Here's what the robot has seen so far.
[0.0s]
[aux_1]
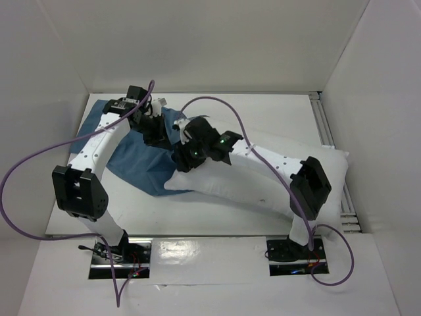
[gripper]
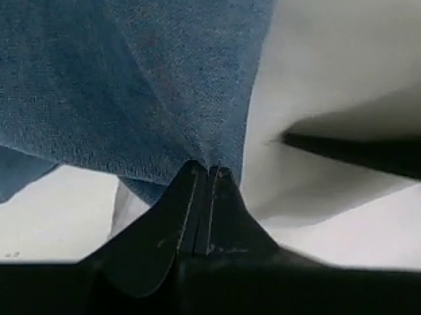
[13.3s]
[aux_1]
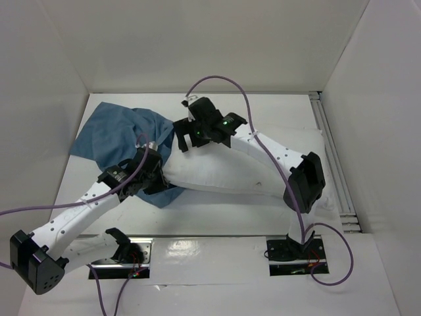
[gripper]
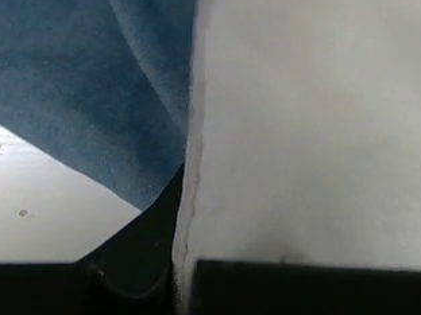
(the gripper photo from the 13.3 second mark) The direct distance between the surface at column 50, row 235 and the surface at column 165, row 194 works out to 18.5 centimeters.
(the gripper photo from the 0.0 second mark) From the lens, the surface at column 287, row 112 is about 20.8 centimeters away.
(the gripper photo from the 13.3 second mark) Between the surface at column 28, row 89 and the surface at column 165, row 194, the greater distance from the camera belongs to the surface at column 28, row 89.
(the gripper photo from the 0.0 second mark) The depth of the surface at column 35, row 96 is 22.3 centimeters.
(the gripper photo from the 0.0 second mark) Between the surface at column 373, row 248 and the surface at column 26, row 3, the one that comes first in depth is the surface at column 26, row 3.
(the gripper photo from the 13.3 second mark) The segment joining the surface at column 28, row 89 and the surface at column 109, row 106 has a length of 3.5 centimeters.
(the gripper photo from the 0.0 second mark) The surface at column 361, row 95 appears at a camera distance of 20.2 centimeters.
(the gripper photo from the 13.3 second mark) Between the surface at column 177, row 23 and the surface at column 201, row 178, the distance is 11.2 centimeters.
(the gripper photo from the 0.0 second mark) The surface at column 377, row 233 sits 58.6 centimeters from the camera.
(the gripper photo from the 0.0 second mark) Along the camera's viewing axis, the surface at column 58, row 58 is 21.9 centimeters out.
